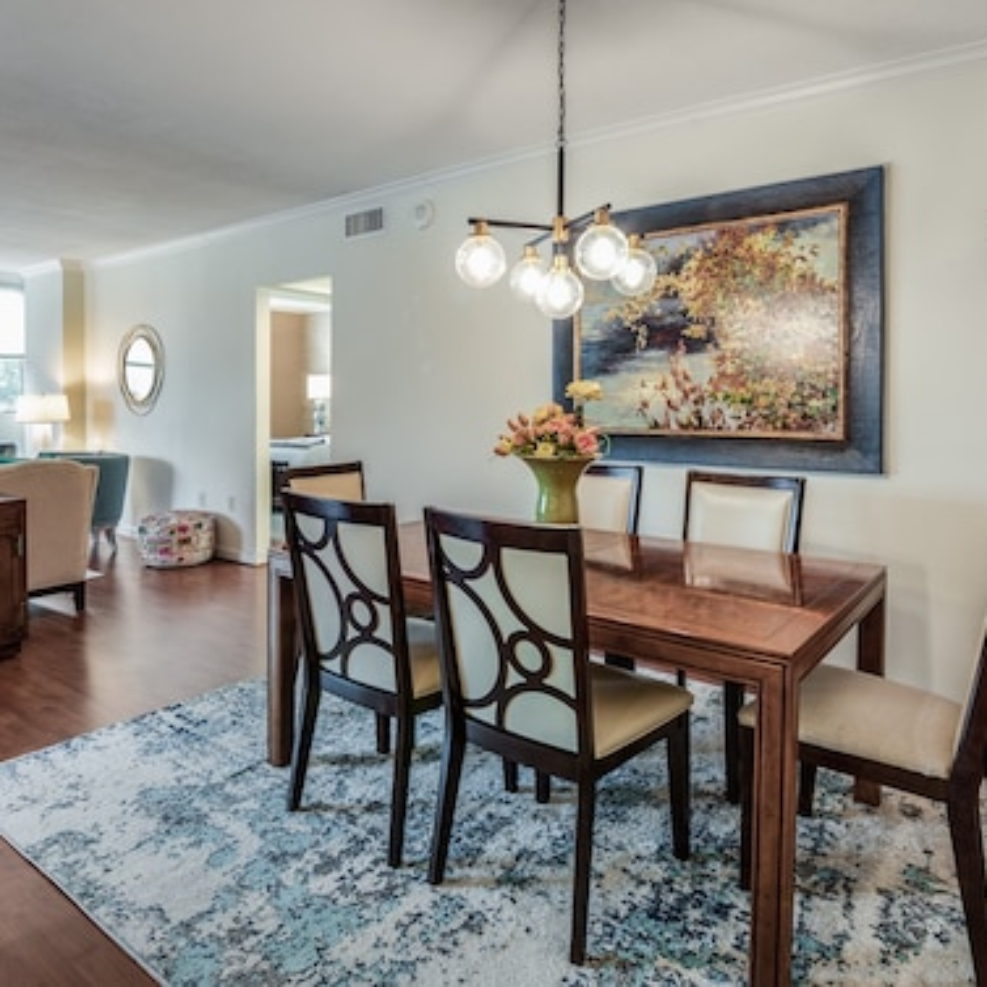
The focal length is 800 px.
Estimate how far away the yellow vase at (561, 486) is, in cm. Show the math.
Endpoints: (522, 461), (592, 462)
Real span ≈ 22.0 cm
Span in the image = √((592 − 522)² + (462 − 461)²) = 70 px
Depth = focal length × real span / span in the image = 800 × 22.0 / 70 = 251.4 cm
